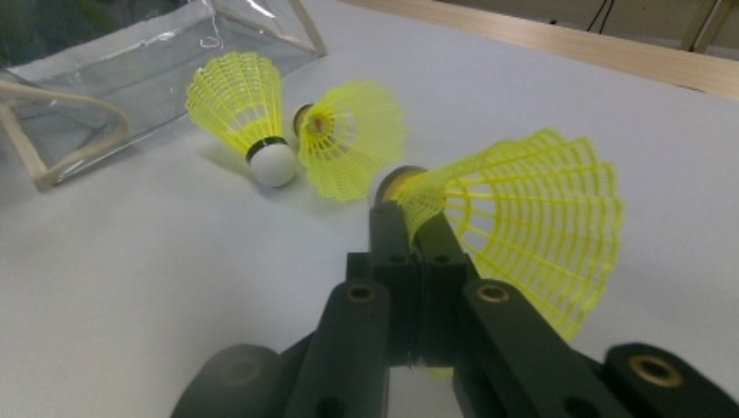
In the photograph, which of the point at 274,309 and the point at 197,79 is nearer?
the point at 274,309

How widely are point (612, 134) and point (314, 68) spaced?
0.238 meters

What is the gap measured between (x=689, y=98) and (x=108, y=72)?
496 millimetres

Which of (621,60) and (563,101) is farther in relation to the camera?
(621,60)

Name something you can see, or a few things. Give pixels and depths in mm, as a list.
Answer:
- yellow shuttlecock [513, 216]: 147 mm

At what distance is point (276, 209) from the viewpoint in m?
0.220

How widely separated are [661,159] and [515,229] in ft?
0.441

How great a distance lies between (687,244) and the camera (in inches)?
6.90

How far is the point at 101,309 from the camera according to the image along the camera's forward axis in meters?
0.185

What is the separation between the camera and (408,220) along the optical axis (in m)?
0.105

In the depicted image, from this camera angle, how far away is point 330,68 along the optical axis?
33.4 cm

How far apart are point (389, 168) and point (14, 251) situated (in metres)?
0.225

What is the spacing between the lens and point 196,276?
0.635 feet

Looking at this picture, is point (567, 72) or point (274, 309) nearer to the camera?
point (274, 309)

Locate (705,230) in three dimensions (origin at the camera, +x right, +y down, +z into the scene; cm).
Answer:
(16.0, 1.1, 17.9)

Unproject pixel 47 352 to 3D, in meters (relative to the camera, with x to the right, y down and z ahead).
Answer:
(-0.148, 0.066, 0.173)

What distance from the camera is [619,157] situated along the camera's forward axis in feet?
0.719

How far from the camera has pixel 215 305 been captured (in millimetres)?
180
